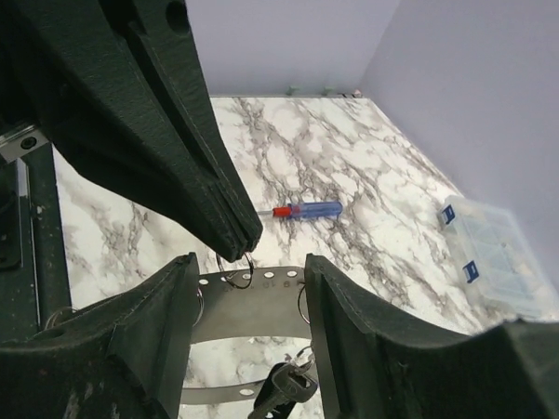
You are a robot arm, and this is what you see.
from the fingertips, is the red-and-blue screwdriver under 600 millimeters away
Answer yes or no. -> yes
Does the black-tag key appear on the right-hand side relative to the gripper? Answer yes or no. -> yes
